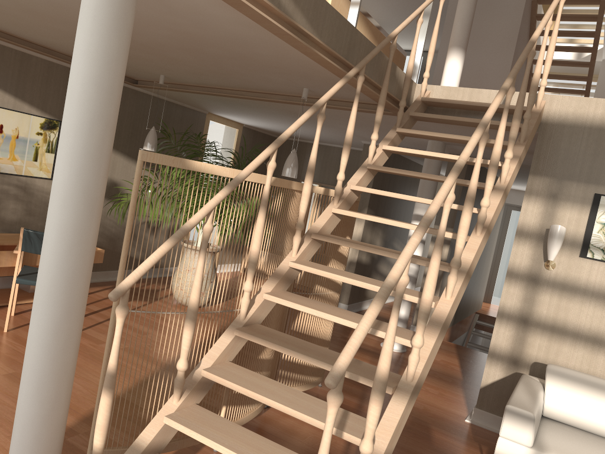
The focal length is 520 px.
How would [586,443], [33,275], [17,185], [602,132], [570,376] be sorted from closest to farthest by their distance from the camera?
1. [586,443]
2. [570,376]
3. [602,132]
4. [33,275]
5. [17,185]

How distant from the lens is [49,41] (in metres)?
4.81

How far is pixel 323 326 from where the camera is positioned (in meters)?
4.05

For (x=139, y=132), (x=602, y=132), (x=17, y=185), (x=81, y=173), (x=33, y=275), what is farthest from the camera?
(x=139, y=132)

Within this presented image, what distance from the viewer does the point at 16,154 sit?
205 inches

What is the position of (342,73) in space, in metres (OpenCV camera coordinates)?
(0.26, -1.01, 3.44)

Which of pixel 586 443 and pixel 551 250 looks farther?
pixel 551 250

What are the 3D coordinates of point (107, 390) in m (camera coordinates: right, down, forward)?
(-0.75, 0.63, 2.02)

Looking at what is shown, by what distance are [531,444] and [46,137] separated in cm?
516

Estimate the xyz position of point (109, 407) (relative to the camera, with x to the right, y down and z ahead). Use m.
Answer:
(-0.75, 0.70, 2.03)

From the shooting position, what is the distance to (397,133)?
408 cm

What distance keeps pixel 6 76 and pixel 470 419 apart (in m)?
5.21

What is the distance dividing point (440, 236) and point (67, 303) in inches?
61.5

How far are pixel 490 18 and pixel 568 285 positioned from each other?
17.4ft

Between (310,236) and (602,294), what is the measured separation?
2320 millimetres

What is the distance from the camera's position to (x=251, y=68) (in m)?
4.27

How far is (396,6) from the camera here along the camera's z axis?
369 inches

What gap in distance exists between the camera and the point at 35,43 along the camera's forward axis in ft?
16.5

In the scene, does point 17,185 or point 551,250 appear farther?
point 17,185

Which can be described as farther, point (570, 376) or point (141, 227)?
point (141, 227)

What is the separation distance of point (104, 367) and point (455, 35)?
4.98 m

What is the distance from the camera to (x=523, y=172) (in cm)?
720

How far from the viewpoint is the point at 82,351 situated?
164 inches
